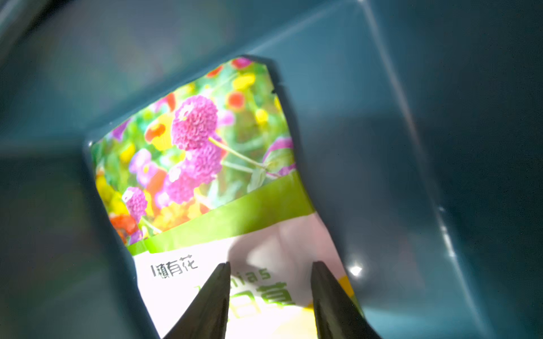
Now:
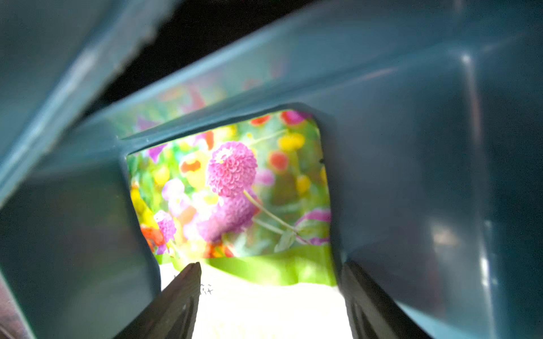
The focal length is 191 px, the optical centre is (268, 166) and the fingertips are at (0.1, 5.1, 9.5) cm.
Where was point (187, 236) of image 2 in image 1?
[159, 206]
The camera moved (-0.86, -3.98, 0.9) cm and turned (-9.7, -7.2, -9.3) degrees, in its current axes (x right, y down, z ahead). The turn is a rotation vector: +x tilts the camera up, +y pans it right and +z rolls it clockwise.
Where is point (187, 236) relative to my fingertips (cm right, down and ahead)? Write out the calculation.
In image 1: (159, 206)
Lens distortion: small
With the camera's turn undone = (159, 206) rotated by (9.7, 7.2, 9.3) degrees = (188, 157)
Disparity in y = 157 − 236 = -79 px
Pixels from centre = 157 − 166 = -9 px
Depth = (focal length × move down − pixels from centre × move ahead) / disparity = (191 × (-3.98) − (-9) × 0.9) / (-79) = (-760.18 − (-8.1)) / (-79) = -752.08 / (-79) = 9.5 cm
Right of the camera ≈ -4.1 cm
Down from the camera ≈ 3.3 cm
Offset = (right, down, depth) − fingertips = (-4.1, 3.3, 9.5) − (0.1, 5.1, 9.5) = (-4.2, -1.8, 0.0) cm
Between the fingers? maybe
